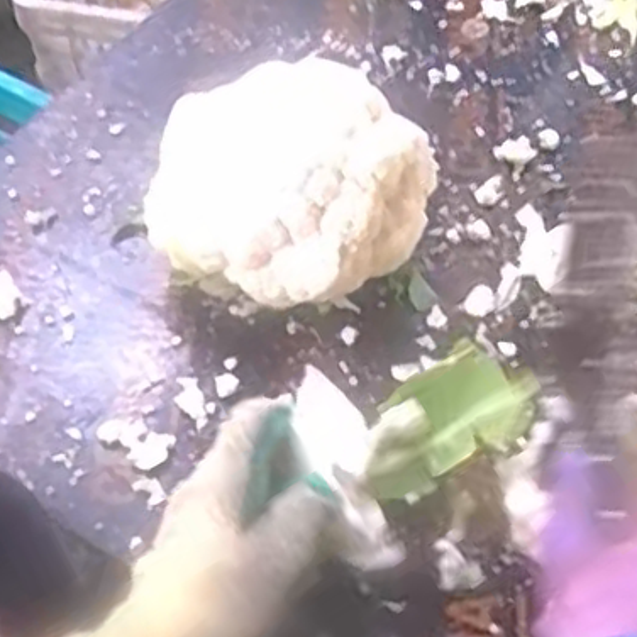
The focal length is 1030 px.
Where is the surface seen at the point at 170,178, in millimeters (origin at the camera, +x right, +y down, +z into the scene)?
(-88, -83, 610)

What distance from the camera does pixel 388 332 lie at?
635 millimetres

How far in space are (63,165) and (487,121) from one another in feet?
1.01

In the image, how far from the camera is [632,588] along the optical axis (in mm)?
405

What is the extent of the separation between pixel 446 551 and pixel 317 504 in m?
0.10

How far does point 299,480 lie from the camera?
18.75 inches

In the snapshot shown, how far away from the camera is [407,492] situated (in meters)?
0.54

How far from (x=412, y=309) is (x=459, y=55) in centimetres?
25.3

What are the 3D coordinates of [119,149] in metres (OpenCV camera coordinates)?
(-0.144, -0.121, 0.742)

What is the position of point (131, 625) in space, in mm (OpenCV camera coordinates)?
(-79, 130, 423)

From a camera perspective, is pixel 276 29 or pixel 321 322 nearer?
pixel 321 322

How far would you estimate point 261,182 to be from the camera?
57.0 centimetres

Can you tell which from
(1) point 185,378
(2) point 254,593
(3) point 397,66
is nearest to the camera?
(2) point 254,593

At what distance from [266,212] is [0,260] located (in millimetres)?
212

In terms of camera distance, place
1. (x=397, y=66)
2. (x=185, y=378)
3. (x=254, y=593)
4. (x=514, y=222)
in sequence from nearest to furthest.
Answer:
(x=254, y=593) → (x=185, y=378) → (x=514, y=222) → (x=397, y=66)

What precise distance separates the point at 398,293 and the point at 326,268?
0.09 metres

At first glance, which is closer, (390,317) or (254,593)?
(254,593)

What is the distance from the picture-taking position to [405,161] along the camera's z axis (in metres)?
0.57

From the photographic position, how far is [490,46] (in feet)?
2.65

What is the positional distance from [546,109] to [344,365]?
27.7 cm

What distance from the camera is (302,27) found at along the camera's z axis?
822mm

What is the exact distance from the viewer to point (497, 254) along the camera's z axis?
67.3 centimetres
